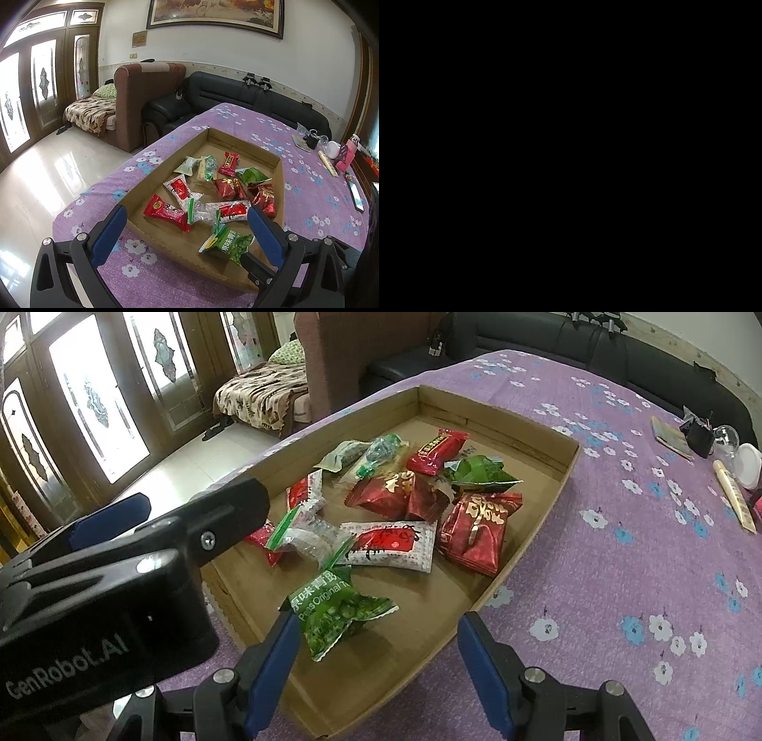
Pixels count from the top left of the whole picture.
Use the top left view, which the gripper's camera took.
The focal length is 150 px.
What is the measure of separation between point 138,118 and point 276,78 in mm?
1604

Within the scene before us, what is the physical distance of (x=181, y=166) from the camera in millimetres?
266

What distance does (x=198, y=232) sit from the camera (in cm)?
18.4

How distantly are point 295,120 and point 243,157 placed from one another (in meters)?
1.369

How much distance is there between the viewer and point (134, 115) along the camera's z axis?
126.4 centimetres

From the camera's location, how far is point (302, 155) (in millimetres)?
407

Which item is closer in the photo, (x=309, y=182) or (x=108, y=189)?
(x=108, y=189)

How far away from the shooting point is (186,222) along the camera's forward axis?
0.178 metres

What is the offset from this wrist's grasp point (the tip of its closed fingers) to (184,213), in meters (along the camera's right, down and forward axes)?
(-0.004, 0.030, 0.052)

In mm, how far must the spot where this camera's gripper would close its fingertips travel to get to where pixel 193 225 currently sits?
80

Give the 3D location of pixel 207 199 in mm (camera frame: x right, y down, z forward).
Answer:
(33, 59, 230)

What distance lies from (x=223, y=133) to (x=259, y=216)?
0.291 metres

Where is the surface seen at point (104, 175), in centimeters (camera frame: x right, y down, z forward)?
(-79.7, 11.3, 123.3)

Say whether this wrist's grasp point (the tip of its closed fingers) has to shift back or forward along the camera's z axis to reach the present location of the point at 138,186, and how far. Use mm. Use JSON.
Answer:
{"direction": "forward", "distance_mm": 63}

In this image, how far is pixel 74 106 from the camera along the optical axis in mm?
1647

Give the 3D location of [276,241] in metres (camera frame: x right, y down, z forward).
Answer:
(0.051, 0.044, 0.062)

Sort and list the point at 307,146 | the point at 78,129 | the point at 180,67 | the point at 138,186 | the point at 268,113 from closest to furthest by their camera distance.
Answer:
the point at 138,186
the point at 307,146
the point at 268,113
the point at 180,67
the point at 78,129

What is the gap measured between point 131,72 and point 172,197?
1.173m

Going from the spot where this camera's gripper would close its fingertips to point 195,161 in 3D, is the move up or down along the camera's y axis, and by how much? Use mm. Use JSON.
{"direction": "up", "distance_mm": 38}

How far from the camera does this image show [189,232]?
7.17 inches

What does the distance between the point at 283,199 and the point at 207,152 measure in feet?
0.650

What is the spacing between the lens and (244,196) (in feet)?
0.688

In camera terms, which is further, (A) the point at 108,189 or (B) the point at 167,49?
(B) the point at 167,49

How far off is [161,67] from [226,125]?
1.213m

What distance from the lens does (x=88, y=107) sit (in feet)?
5.098

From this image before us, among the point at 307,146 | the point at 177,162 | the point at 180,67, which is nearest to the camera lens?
the point at 177,162

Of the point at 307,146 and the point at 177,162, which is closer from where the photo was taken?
the point at 177,162
